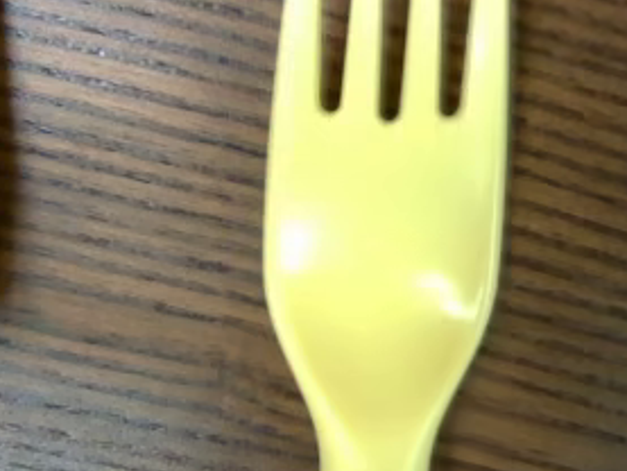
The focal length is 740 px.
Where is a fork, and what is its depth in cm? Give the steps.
Pixel: (383, 186)
Edges: (274, 324), (480, 336)
Span in pixels = √((480 − 274)² + (336 − 324)²) = 206 px
True span ≈ 2.2 cm
Distance from the camera = focal length × true span / span in pixels = 740 × 2.2 / 206 = 7.9 cm
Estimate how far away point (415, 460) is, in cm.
8.4
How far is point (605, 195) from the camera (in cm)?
8.3
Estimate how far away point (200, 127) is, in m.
0.082
